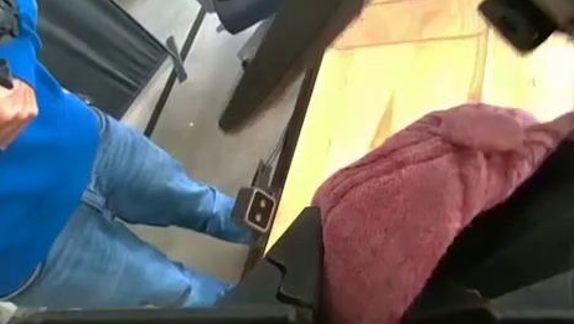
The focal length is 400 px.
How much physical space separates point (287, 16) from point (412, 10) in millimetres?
536

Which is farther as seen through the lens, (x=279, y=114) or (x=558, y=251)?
(x=279, y=114)

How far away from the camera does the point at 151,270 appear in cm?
94.1

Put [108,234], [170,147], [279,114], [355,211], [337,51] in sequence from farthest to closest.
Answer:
[170,147] → [279,114] → [108,234] → [337,51] → [355,211]

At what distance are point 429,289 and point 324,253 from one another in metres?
0.023

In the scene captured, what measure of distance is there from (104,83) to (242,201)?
1997 mm

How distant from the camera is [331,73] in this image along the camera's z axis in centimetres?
58.1

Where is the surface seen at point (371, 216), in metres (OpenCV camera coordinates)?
(0.017, 0.011, 0.080)

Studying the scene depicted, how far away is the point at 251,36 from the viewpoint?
2.172 metres

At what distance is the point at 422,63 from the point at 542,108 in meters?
0.154

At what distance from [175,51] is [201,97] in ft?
1.567

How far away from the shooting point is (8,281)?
677mm

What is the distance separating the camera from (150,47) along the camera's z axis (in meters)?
2.304

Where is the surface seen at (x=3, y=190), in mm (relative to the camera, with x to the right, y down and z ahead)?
(-424, 42, 600)

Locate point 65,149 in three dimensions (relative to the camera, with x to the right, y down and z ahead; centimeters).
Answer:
(-36.8, -2.1, 66.6)

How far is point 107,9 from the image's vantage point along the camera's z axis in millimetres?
2045

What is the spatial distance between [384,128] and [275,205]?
0.169 m

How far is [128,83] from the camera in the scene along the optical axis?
228.4 cm

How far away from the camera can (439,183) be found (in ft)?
0.272

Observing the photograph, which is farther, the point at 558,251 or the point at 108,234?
the point at 108,234

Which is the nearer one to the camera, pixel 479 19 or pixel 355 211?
pixel 355 211

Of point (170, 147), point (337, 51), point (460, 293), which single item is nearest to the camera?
point (460, 293)

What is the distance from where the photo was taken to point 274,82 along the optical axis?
96mm
